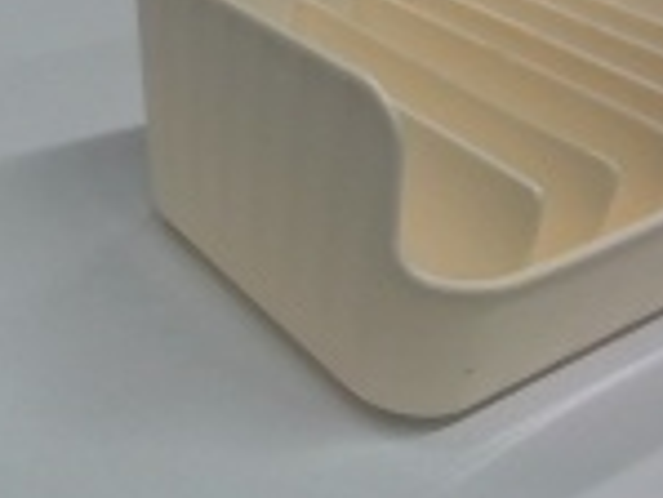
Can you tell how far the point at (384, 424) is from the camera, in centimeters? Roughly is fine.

Approx. 25 cm.

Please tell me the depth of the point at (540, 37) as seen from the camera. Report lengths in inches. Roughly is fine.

Approx. 12 in.

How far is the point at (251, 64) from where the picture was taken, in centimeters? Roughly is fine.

Approx. 23 cm.

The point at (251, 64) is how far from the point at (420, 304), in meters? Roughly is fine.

Approx. 0.07 m.

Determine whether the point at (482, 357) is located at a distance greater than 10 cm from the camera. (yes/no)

Yes.

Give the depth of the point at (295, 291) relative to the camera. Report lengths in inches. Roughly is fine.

Approx. 10 in.

